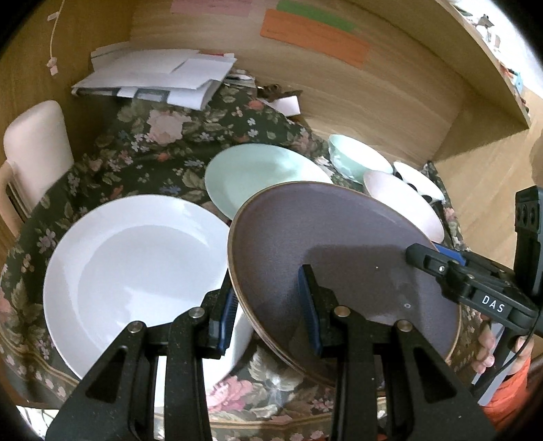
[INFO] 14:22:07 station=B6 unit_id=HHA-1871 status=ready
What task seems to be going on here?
Handling or arranging dishes
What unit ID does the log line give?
The unit ID is HHA-1871.
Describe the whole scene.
A black gripper is at a large dark dish on a surface covered with a dark floral cloth. White and pale green dishes and several bowls sit around it, with a stack of papers behind and a white roll at the left. Wooden panels surround the area, and a hand is visible at the right edge.
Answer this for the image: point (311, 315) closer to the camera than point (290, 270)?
yes
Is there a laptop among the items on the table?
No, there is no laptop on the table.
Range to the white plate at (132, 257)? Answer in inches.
6.5in
